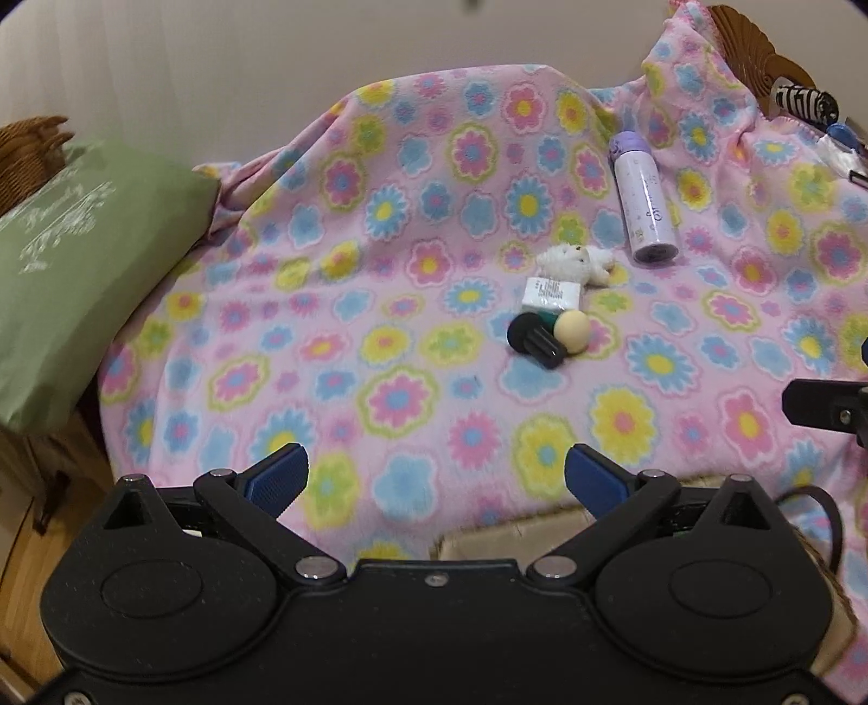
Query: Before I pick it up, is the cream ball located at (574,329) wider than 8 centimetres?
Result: No
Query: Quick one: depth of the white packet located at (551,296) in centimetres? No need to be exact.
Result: Around 39 centimetres
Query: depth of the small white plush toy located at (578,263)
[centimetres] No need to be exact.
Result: Around 42 centimetres
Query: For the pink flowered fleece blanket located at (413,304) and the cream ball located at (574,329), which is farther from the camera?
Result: The pink flowered fleece blanket
